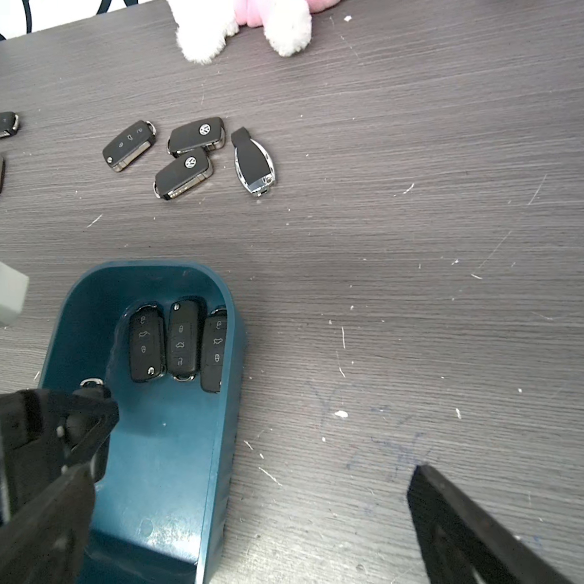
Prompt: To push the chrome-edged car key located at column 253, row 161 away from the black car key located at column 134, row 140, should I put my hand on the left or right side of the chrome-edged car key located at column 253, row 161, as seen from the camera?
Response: left

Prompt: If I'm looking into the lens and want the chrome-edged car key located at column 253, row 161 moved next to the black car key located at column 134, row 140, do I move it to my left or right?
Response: right

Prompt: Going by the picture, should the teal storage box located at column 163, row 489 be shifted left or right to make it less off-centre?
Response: right

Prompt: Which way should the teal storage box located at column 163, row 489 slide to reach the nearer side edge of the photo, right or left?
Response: left

